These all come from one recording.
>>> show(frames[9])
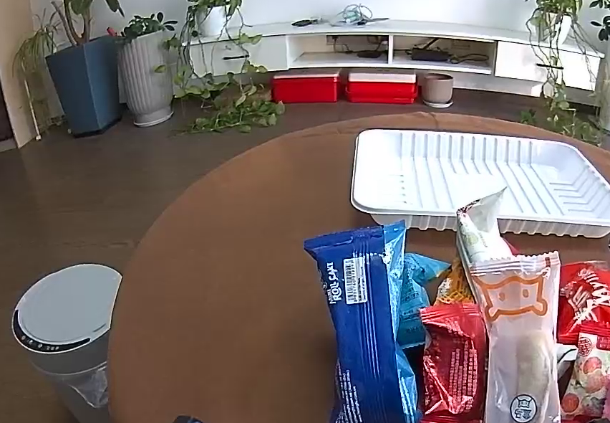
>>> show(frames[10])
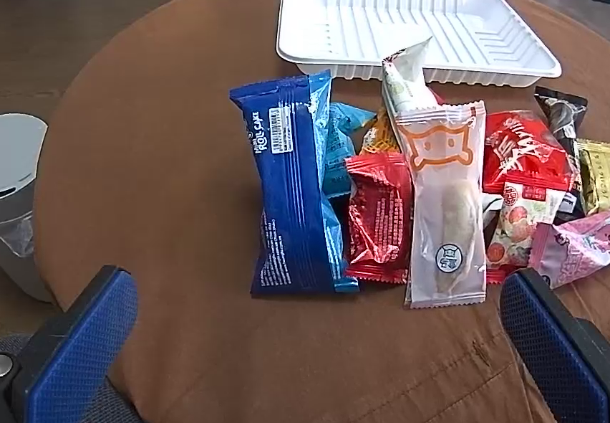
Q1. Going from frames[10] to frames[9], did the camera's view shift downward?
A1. no

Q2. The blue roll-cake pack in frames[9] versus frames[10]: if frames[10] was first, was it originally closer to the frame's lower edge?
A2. no

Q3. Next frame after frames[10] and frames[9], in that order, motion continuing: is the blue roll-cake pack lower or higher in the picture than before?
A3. lower

